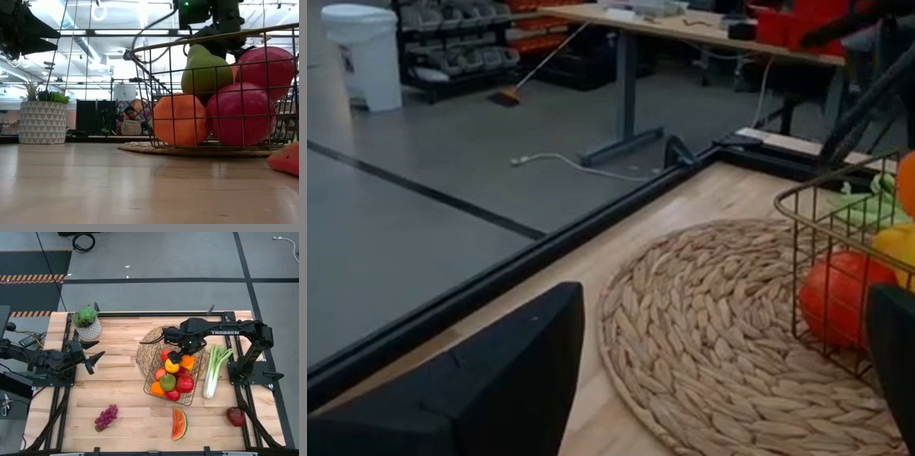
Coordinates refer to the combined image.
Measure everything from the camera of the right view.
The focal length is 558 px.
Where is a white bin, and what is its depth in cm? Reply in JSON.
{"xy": [362, 47], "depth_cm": 343.4}
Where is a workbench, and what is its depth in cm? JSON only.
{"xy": [643, 26], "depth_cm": 256.4}
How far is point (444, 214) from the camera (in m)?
2.472
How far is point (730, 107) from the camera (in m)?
4.078
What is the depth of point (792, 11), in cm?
219.8
